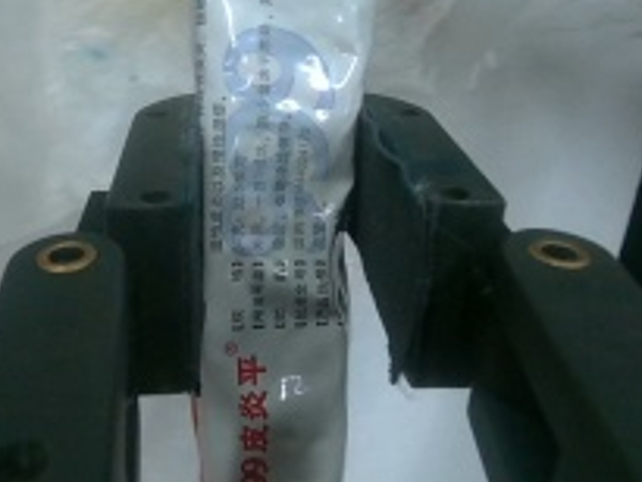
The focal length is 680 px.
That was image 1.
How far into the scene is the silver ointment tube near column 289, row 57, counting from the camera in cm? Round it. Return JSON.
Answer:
{"result_cm": 9}
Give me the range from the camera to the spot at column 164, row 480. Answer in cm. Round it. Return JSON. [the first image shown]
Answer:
{"result_cm": 21}
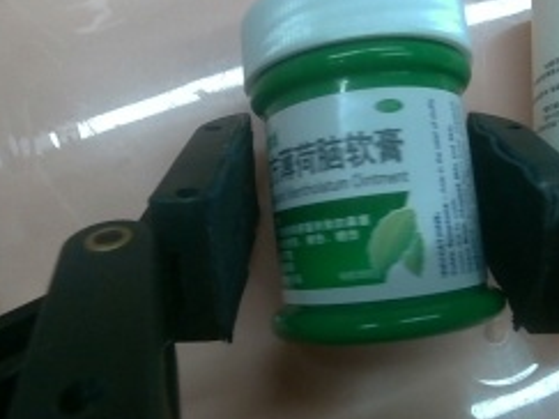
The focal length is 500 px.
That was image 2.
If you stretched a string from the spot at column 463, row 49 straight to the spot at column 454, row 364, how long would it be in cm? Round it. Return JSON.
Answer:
{"result_cm": 7}
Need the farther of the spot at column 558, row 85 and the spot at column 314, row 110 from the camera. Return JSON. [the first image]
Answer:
{"result": "spot at column 558, row 85"}
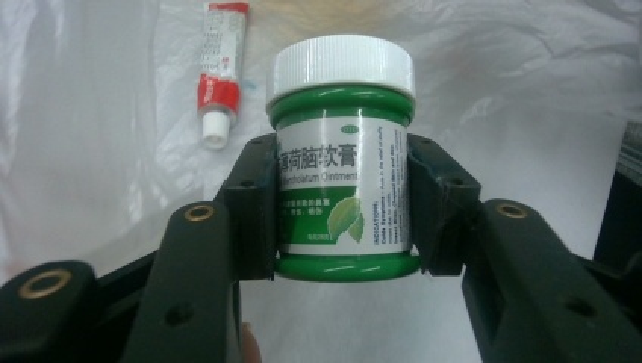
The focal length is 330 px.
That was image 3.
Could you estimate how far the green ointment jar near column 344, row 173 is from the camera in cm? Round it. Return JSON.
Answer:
{"result_cm": 9}
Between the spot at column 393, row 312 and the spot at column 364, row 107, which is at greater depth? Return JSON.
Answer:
{"result": "spot at column 393, row 312"}
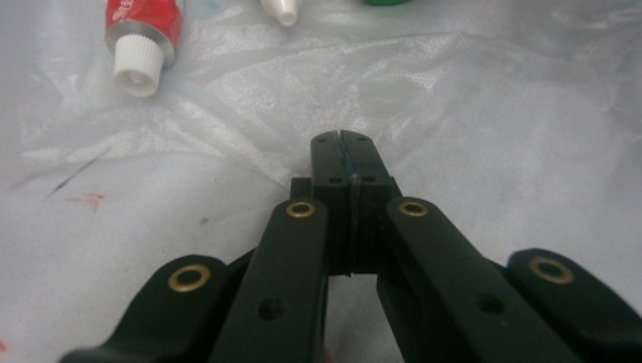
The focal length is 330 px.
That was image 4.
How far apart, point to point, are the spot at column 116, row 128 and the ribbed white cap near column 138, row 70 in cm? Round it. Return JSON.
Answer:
{"result_cm": 2}
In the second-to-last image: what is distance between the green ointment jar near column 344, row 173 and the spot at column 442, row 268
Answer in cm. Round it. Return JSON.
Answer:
{"result_cm": 4}
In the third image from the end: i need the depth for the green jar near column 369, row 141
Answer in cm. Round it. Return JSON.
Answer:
{"result_cm": 8}
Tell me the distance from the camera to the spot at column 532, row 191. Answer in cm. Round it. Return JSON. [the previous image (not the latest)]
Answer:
{"result_cm": 20}
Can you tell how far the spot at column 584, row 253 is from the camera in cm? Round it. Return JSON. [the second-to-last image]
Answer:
{"result_cm": 18}
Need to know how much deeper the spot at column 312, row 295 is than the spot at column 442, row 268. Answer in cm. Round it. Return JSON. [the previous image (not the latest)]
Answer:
{"result_cm": 7}
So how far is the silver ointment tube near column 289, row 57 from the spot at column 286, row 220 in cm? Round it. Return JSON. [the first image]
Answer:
{"result_cm": 2}
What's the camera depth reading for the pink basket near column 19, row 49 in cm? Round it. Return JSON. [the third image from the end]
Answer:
{"result_cm": 12}
